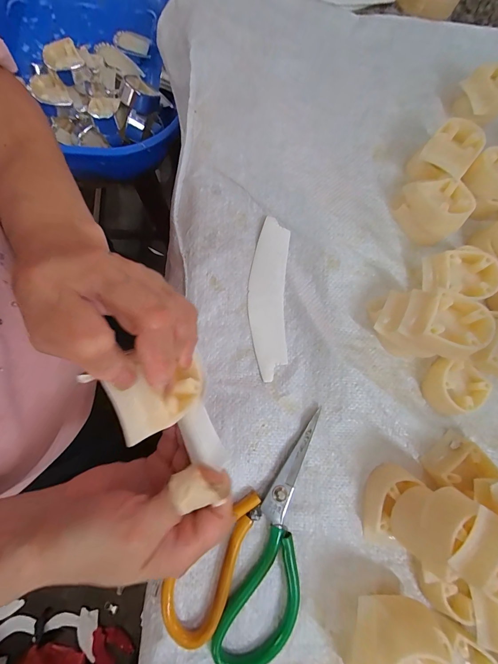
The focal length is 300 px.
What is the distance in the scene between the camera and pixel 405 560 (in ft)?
0.83

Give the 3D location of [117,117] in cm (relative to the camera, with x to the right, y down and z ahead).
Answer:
(-19.8, -32.3, 44.7)

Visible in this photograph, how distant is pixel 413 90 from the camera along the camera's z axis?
0.36m

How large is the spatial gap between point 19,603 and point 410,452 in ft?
3.66

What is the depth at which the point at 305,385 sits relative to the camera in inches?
10.53

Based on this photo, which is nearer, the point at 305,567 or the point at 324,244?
the point at 305,567

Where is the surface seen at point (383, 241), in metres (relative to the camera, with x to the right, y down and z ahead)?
(0.137, -0.092, 0.301)

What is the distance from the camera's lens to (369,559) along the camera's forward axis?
24.7cm

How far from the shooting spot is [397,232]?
31.1 cm

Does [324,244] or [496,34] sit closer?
[324,244]

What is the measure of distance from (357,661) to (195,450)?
0.21 metres

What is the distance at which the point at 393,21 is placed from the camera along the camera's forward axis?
0.36m

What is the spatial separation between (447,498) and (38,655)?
111.5 centimetres

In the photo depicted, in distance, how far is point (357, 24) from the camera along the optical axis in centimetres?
35.6

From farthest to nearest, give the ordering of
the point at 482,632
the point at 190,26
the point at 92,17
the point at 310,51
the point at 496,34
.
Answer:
the point at 92,17 > the point at 496,34 > the point at 310,51 > the point at 190,26 > the point at 482,632

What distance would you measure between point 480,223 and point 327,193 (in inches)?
7.28

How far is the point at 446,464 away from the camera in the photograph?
0.26 meters

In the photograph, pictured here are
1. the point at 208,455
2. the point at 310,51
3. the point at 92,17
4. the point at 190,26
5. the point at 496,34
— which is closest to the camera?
the point at 208,455

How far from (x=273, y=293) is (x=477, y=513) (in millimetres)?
220

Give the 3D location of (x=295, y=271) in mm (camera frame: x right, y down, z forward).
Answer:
(46, -59, 289)

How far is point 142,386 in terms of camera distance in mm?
155

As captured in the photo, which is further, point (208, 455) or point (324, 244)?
point (324, 244)

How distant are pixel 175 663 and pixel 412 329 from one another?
1.013 ft
